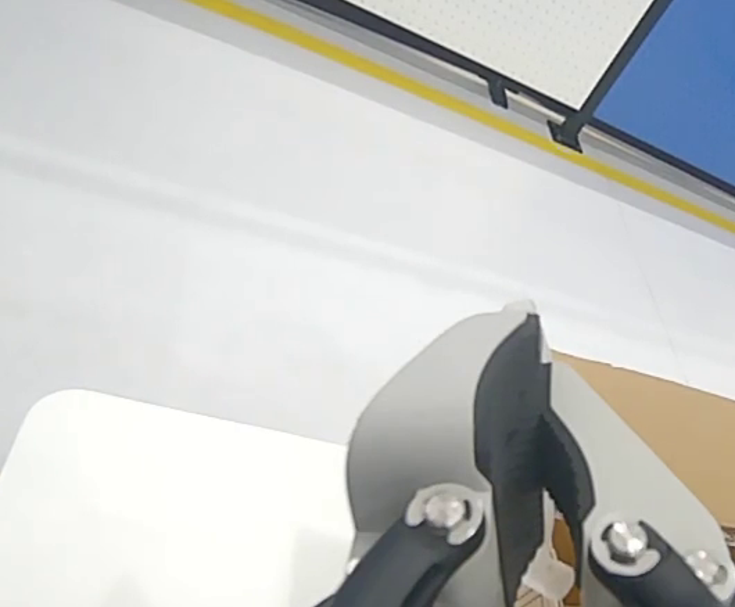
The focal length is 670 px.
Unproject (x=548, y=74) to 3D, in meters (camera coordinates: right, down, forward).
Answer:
(0.636, -0.823, 2.351)

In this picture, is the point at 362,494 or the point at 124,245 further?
the point at 124,245

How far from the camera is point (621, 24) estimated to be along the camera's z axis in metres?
2.19

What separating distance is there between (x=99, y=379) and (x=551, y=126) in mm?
1884

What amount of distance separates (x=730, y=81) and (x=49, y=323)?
7.526 feet

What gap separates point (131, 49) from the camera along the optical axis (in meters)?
1.91

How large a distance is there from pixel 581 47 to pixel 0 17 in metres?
1.66

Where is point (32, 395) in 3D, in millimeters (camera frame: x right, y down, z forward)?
(-534, 152, 1193)

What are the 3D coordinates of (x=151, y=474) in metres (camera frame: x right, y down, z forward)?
(-0.152, 0.123, 0.507)

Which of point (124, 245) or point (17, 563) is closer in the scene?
point (17, 563)

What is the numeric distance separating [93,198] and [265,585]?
1.23 m

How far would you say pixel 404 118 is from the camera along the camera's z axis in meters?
2.17

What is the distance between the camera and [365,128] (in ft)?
6.72

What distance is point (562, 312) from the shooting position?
1815 mm

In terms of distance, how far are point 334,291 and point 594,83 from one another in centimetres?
140.7

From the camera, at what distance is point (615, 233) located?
2.19m

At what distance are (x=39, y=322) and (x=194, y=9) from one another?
1.23 m

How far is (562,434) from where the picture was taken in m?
0.11

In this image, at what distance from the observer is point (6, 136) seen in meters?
1.56

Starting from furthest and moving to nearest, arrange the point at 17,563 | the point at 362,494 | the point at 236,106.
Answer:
1. the point at 236,106
2. the point at 17,563
3. the point at 362,494

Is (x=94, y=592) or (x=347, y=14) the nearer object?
(x=94, y=592)

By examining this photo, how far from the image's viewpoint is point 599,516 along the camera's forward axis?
8.7 cm

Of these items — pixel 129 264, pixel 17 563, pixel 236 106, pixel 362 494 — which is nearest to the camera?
pixel 362 494
